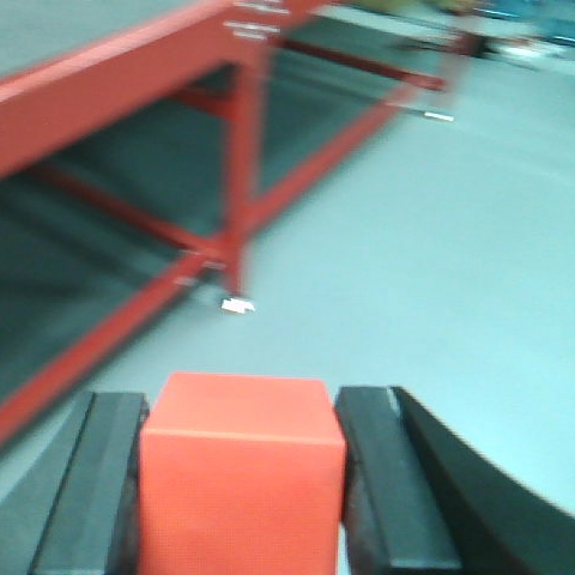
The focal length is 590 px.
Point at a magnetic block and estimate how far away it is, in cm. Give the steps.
Pixel: (241, 452)
Opposite edges: (140, 474), (343, 474)
Size in the image = 343 − 140 = 203 px
Actual size ≈ 3.5 cm
Distance from the camera = focal length × actual size ÷ size in the image = 590 × 3.5 ÷ 203 = 10.2 cm
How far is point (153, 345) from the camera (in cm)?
143.5
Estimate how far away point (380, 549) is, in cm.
8.5
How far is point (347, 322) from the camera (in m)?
1.486
